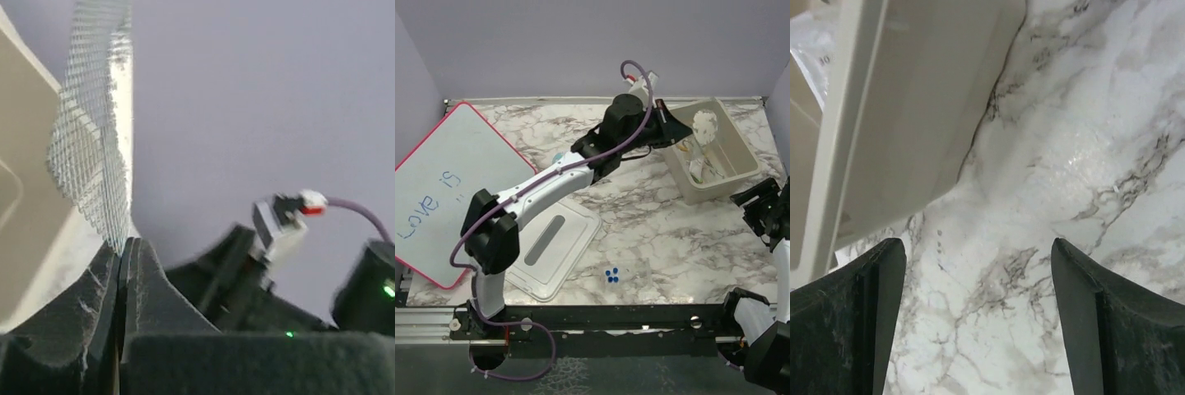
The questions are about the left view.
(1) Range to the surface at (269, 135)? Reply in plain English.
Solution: The surface at (269, 135) sits about 0.584 metres away.
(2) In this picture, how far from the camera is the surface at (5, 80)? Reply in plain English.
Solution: 0.394 metres.
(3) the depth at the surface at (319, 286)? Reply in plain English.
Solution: Depth: 0.657 metres.
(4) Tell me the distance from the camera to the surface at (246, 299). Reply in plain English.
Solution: I'd say 0.360 metres.
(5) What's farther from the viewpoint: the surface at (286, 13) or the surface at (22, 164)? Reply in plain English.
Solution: The surface at (286, 13) is farther.
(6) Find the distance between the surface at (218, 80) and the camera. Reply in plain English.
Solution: Roughly 0.573 metres.
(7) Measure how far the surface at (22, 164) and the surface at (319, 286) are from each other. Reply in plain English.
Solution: Just about 0.409 metres.
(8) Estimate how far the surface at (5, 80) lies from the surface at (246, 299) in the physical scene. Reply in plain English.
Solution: Best guess: 0.261 metres.
